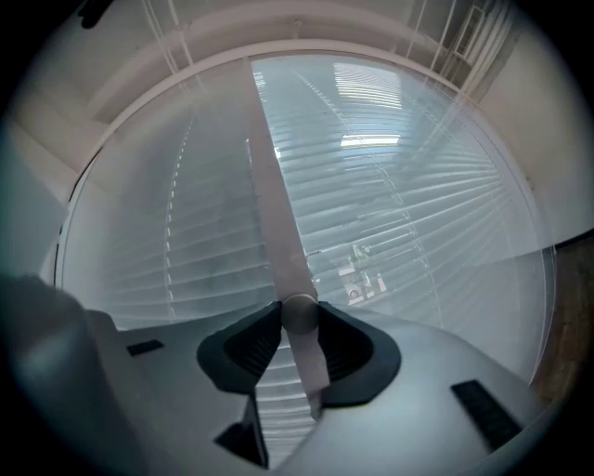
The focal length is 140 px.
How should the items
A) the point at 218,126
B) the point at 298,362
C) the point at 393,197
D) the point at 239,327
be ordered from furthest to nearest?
the point at 218,126, the point at 393,197, the point at 298,362, the point at 239,327

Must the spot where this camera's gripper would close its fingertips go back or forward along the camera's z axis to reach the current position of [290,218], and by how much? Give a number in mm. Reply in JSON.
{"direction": "forward", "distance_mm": 31}

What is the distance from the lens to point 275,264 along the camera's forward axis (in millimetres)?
124

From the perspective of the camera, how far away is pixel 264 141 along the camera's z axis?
0.522ft

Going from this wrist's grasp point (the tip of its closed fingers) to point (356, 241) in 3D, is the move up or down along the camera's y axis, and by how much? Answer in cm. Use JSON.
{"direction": "up", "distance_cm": 4.7}

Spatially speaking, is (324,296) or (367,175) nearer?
(324,296)

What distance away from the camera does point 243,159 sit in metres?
0.20

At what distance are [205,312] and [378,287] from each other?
8.35 inches

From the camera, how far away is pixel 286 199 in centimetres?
14.3

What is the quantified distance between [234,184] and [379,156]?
24.6 centimetres

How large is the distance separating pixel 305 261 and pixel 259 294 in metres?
0.07

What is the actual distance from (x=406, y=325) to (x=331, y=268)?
0.12m

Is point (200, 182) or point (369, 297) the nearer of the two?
point (369, 297)

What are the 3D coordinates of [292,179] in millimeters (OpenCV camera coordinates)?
(-7, -77, 186)

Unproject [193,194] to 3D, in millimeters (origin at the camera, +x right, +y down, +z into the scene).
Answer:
(-168, -66, 191)

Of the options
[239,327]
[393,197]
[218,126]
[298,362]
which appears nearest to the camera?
[239,327]

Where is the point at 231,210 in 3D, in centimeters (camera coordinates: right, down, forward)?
(-9.0, -3.4, 17.9)

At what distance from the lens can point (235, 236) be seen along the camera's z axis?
0.17 metres

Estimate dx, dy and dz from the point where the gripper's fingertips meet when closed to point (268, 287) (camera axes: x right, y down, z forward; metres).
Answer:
(-0.026, 0.006, 0.045)

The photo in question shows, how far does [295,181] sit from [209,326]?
0.22 metres

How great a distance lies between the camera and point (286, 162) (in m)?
0.20

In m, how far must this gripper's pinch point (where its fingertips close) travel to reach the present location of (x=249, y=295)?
0.07

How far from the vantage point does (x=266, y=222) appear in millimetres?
134

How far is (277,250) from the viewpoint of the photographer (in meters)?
0.13

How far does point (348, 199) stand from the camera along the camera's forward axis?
7.01 inches

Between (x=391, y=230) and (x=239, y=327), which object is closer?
(x=239, y=327)

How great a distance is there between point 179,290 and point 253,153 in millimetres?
208
